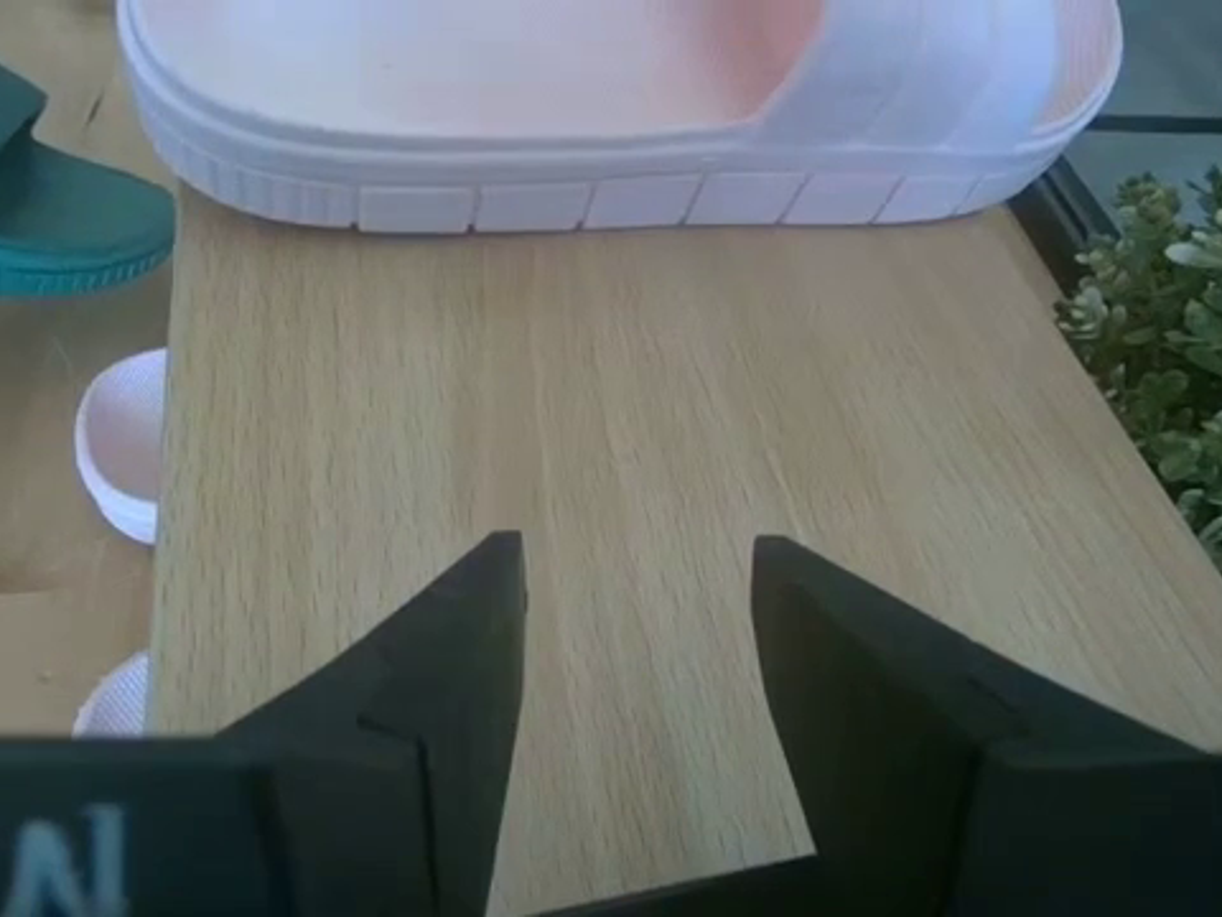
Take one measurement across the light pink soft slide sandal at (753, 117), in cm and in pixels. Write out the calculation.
True span ≈ 21.2 cm
Edge pixels: (143, 117), (1090, 117)
Span in pixels = 1090 - 143 = 947 px
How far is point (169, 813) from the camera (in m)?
0.035
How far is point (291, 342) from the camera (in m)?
0.163
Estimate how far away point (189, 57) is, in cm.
15.9
